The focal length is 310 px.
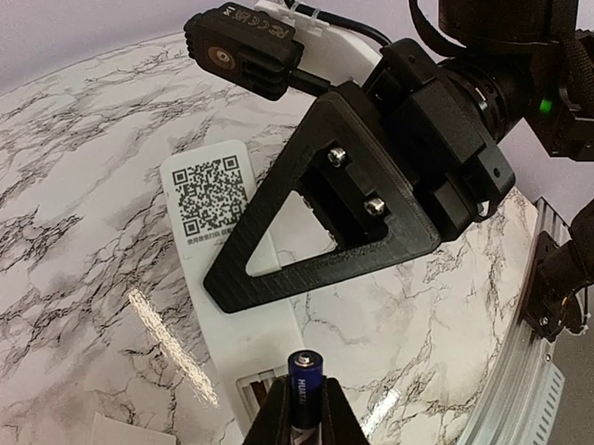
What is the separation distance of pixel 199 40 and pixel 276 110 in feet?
0.954

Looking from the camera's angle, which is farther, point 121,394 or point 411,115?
point 121,394

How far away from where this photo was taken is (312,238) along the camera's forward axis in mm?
295

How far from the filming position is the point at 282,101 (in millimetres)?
416

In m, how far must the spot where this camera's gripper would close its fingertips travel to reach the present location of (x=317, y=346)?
0.151

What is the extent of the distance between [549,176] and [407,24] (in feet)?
1.315

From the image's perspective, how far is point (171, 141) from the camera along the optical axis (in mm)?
321

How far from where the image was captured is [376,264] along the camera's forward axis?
0.336 ft

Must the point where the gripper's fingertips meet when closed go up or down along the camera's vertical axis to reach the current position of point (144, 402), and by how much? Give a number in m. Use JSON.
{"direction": "down", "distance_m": 0.069}

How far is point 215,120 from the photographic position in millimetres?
359

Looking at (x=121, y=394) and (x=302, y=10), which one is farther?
(x=121, y=394)

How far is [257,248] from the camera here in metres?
0.110

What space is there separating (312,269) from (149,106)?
357 millimetres

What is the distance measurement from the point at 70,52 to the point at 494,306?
2.405 feet

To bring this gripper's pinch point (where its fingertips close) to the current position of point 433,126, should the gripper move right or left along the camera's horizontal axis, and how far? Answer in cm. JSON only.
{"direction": "right", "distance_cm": 3.8}

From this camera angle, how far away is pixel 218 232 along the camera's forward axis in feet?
0.358

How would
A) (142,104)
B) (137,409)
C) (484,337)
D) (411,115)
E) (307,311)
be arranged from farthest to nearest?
(142,104) > (484,337) > (307,311) > (137,409) > (411,115)

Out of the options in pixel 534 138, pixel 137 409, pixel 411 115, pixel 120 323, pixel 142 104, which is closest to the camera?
pixel 411 115

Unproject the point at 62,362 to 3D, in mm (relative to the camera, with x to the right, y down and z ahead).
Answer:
(-180, 100, 172)

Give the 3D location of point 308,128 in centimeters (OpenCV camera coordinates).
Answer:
(0.2, -3.4, 10.1)

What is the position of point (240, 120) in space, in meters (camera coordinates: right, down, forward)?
(-0.077, -0.134, 0.369)

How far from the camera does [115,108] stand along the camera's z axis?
0.330 metres

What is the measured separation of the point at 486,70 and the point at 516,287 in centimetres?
31.9

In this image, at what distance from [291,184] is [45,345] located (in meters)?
0.232

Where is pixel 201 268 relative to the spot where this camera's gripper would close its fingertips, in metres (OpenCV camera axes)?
(-0.037, -0.039, 0.014)

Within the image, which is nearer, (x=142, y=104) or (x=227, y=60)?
(x=227, y=60)

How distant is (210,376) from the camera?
0.203 metres
